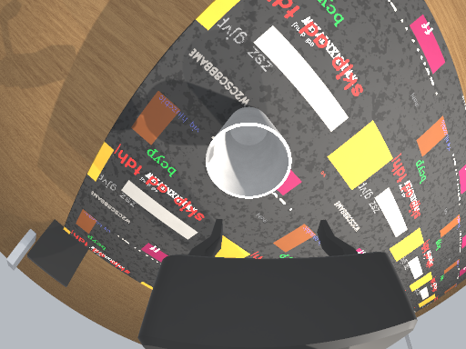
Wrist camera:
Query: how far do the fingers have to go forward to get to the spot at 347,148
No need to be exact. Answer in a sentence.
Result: It's 7 inches.
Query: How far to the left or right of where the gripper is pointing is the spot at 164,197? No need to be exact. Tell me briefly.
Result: Around 6 inches to the left.
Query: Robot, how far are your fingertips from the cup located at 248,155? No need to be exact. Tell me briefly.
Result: Around 6 inches, I'd say.
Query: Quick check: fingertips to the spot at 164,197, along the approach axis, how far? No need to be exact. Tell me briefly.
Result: 7 inches.
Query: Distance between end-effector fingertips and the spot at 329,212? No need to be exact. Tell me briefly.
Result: approx 11 inches
